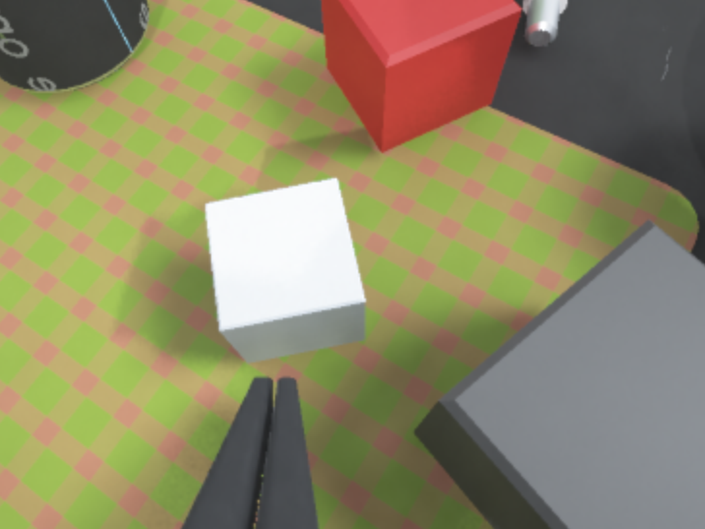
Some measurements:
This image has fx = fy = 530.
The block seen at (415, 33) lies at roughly 120 millimeters from the camera.
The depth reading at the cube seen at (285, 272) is 105 millimeters.
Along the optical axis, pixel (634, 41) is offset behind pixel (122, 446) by 46 millimeters.
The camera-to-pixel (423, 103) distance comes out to 137 millimeters.
